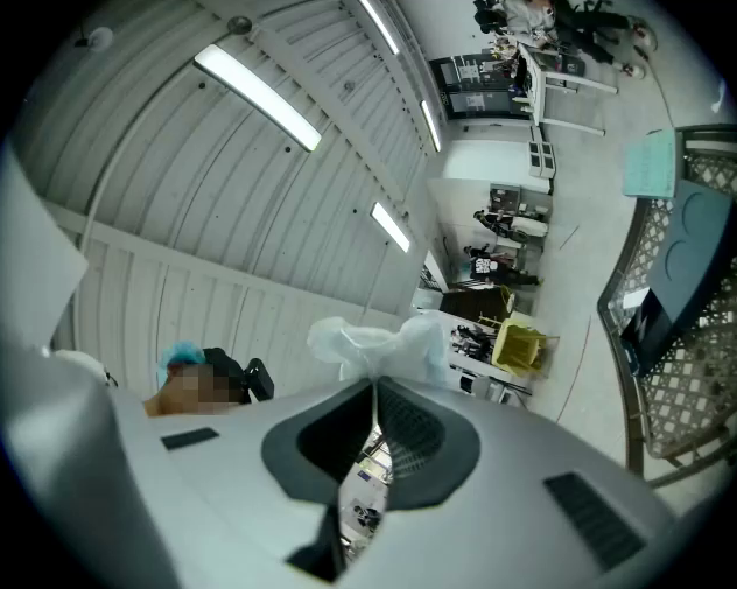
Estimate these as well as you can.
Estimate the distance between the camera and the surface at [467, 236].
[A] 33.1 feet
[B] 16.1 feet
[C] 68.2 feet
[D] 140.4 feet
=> B
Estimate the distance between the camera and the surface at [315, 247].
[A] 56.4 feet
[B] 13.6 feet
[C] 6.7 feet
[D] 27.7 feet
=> C
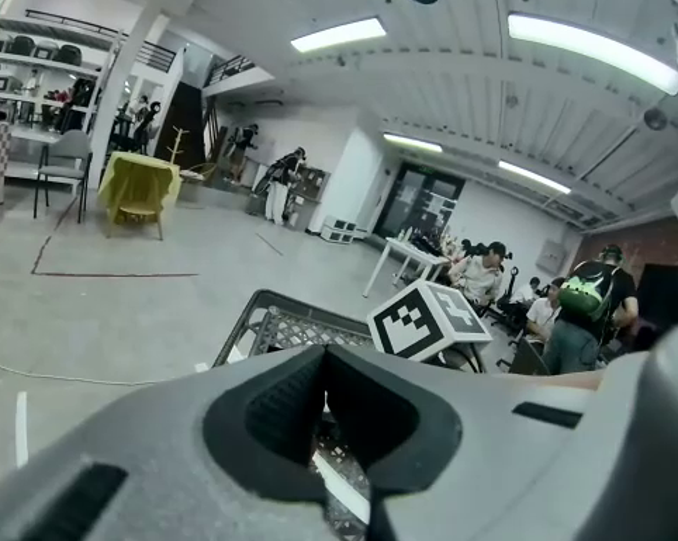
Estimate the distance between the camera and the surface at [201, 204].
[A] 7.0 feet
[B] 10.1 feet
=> B
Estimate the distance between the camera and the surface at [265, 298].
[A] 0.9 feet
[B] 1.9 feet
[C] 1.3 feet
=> B
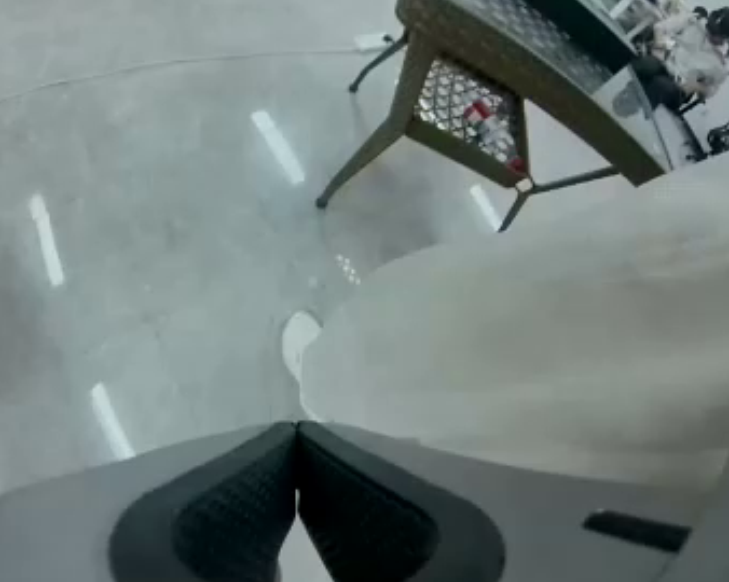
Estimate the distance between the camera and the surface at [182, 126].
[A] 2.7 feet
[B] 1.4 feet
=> A
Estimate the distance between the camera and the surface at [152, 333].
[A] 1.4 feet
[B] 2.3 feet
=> B
